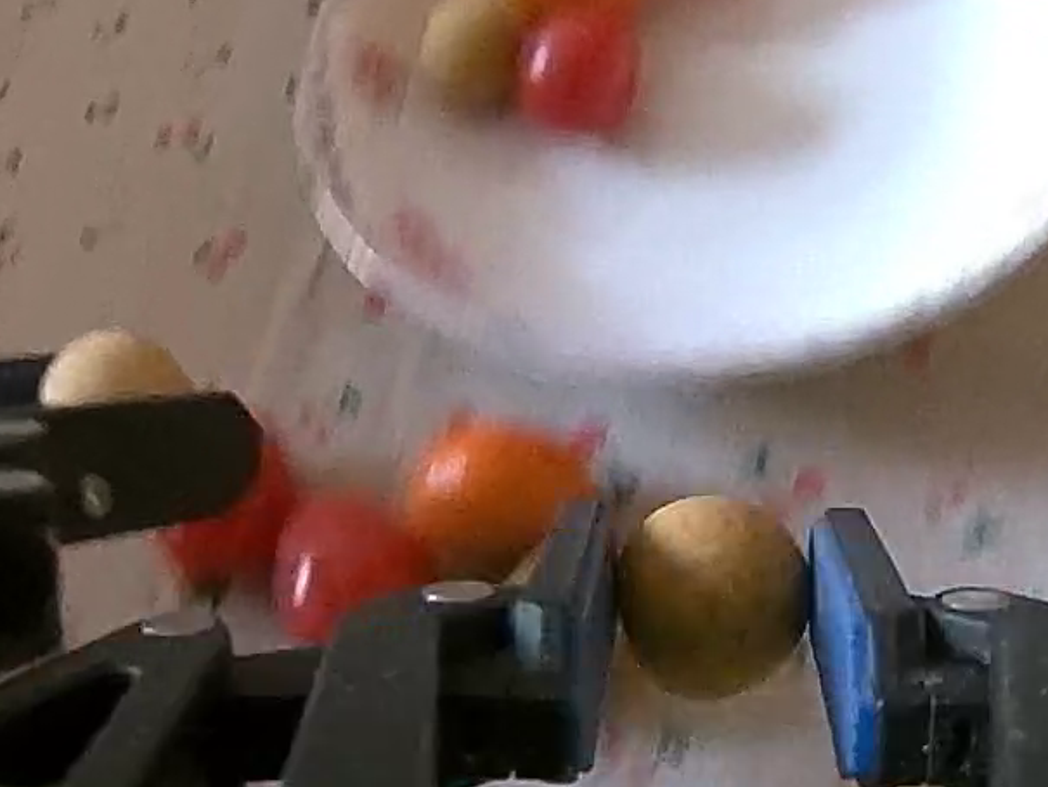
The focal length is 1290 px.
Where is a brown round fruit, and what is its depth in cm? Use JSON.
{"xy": [712, 597], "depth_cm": 13.3}
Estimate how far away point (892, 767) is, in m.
0.099
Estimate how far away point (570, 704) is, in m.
0.097
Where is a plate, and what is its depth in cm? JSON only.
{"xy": [868, 212], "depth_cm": 27.0}
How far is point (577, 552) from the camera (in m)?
0.126
